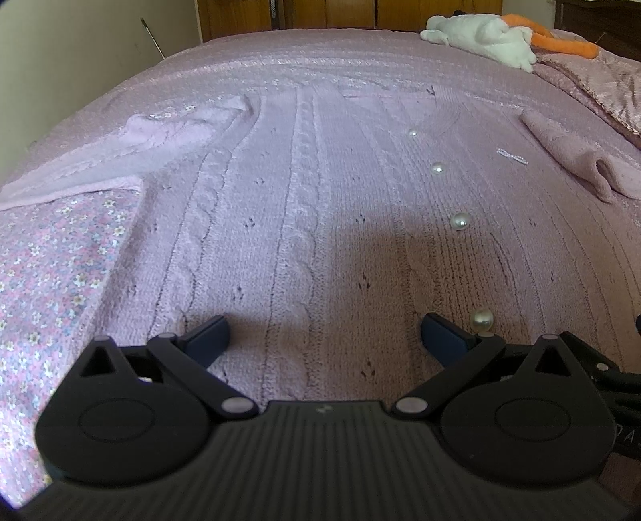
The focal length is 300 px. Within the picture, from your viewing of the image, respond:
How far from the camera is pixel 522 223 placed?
187 millimetres

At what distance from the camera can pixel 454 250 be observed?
170mm

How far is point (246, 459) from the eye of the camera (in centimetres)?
4.3

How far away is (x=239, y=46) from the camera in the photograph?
2.581 feet

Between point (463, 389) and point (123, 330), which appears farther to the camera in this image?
point (123, 330)

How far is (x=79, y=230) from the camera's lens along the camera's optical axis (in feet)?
0.64

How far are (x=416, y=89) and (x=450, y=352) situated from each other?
412 millimetres

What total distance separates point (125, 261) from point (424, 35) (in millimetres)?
1345

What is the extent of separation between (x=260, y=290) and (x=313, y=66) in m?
0.49

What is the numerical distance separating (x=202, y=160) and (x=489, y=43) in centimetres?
102.2

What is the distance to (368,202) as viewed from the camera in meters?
0.20

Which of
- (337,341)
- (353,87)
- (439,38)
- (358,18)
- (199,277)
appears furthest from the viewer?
(358,18)

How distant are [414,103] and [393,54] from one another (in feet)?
1.20

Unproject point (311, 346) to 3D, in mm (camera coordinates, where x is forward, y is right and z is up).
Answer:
(133, -6, -46)

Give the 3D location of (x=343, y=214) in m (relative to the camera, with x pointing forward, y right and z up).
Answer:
(0.193, 0.012, 0.021)

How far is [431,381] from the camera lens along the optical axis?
6.7 cm

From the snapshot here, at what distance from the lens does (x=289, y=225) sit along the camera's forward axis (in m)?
0.19

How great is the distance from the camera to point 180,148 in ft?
0.89

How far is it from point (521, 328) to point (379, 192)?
0.13 m

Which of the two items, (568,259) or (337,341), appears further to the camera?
(568,259)

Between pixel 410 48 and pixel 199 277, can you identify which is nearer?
pixel 199 277

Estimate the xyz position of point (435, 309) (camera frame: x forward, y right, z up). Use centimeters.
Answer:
(14.4, 5.7, -3.2)

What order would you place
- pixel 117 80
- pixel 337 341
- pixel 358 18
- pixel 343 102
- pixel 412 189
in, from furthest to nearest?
pixel 358 18 > pixel 117 80 > pixel 343 102 > pixel 412 189 > pixel 337 341
